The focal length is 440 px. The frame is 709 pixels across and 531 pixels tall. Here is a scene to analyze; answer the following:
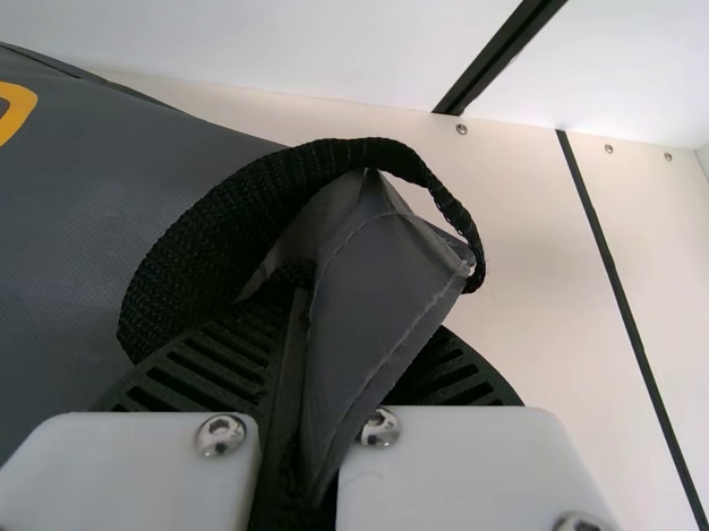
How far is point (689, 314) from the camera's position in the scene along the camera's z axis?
533 millimetres

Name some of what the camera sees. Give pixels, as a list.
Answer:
- yellow-orange marking (11, 112)
- black handle (207, 236)

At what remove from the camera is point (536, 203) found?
19.45 inches

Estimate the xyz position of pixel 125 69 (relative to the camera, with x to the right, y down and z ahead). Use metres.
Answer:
(-0.190, -0.162, 0.359)

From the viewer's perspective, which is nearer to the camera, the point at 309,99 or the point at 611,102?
the point at 309,99

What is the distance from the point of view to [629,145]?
61.1 centimetres

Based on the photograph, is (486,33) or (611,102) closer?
(486,33)

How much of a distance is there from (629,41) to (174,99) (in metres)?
0.443

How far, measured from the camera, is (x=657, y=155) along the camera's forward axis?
63.1cm

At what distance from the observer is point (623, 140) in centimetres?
60.7

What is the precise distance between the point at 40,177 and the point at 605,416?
50.3cm

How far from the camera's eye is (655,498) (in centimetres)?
41.7

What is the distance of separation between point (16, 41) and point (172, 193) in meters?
0.182

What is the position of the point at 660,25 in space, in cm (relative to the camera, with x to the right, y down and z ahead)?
(30.1, -23.6, 42.5)

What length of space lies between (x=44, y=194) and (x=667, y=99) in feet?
2.159

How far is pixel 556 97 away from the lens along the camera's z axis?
0.499 metres

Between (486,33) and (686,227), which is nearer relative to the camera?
(486,33)

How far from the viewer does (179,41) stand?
0.347m
